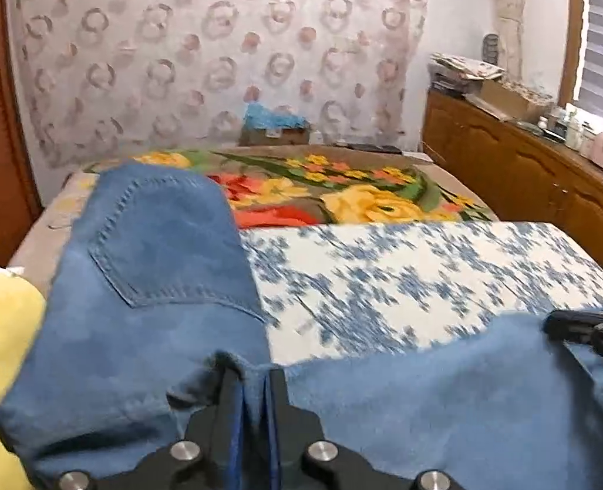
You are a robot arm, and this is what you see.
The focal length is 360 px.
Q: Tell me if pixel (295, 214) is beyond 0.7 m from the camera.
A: Yes.
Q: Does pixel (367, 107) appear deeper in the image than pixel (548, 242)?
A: Yes.
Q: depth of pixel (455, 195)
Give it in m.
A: 1.23
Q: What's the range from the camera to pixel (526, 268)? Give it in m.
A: 0.38
